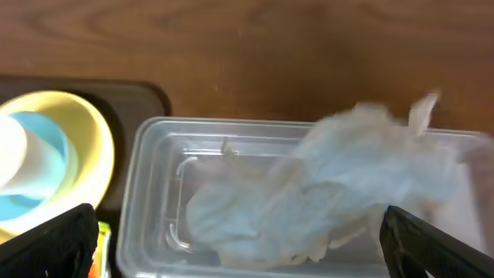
**Pulling the yellow plate seen at <62, 106> toward the side edge of the photo it's farthest from: left or right?**
right

**If this photo were cropped to just its right half, would most of the plain round white cup seen at <7, 162> survive the crop?**
no

